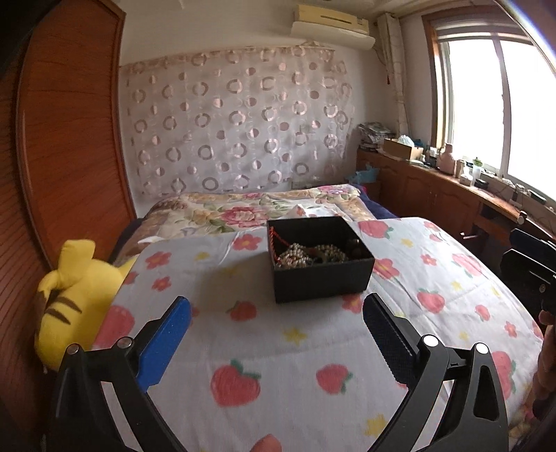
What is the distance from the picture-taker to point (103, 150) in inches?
29.12

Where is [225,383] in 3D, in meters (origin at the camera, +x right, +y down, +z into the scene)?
(-0.051, 0.142, 0.167)

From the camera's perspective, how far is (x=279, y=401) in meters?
0.152

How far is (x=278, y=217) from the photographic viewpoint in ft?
3.627

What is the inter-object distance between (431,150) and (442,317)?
188.0 cm

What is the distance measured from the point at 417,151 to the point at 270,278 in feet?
6.038

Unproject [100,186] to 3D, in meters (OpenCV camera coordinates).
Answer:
(-0.850, -0.240, 0.741)

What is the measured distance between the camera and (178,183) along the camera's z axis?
1925 mm

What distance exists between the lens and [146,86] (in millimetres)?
1365

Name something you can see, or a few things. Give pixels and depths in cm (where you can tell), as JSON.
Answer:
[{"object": "curtained wall", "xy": [236, 129], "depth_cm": 180.4}, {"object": "yellow plush", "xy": [70, 299]}]

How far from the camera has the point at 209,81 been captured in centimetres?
151.5

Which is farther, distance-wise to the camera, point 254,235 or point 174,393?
point 254,235

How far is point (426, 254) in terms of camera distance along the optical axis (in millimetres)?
337

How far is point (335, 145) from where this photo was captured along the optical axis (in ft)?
6.640

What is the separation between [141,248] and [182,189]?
1412 mm

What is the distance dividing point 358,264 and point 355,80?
235.7 cm

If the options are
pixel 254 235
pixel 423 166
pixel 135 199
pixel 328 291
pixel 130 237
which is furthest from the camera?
pixel 135 199

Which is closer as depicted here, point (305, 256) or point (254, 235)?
point (305, 256)
